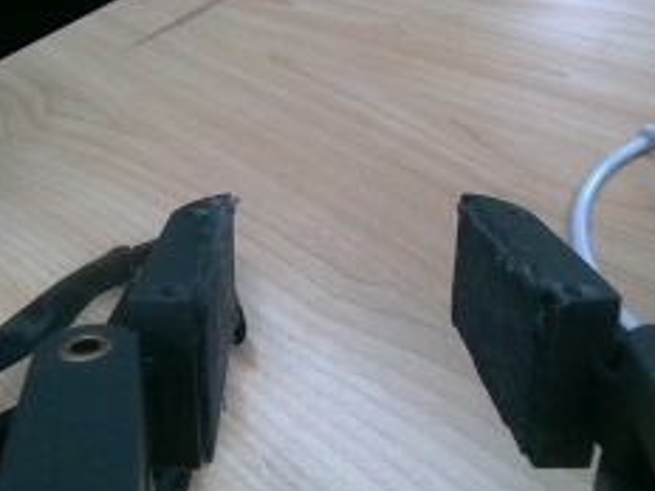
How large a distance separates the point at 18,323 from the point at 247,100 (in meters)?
0.163

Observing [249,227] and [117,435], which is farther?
[249,227]

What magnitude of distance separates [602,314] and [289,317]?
0.485 feet

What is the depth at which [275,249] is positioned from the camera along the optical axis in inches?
9.30

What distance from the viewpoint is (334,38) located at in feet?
1.118

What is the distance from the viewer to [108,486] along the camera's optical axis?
51mm

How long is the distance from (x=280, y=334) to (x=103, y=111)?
0.602 ft

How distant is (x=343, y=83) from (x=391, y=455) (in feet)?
0.636

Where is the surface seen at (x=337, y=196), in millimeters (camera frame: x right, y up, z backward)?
(4, 21, -253)

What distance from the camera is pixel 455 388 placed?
0.188 m

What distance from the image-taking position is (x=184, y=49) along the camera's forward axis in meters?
0.356

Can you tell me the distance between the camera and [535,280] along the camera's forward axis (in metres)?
0.077

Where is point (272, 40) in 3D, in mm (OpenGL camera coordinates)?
(-32, 119, -349)

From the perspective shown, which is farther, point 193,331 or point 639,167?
point 639,167

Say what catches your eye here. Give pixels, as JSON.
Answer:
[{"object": "dark band", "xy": [29, 331]}]

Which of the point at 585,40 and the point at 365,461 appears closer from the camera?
the point at 365,461

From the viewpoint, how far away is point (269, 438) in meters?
0.184

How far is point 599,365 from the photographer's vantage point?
75 mm
